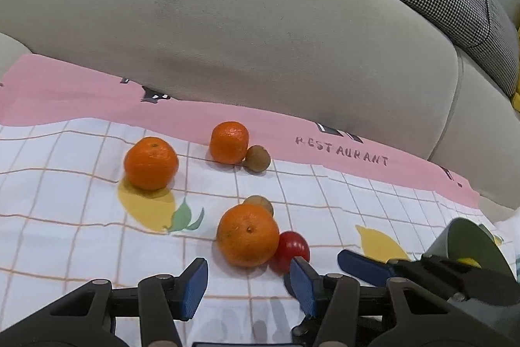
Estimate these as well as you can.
Which side, left or right, should the arm veer to deliberately nudge the yellow lemon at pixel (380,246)?
Right
If the red tomato at pixel (291,244) were shoved sideways into the yellow lemon, which side of the red tomato at pixel (291,244) would take the hit, left or right, as the camera sees it?
Right
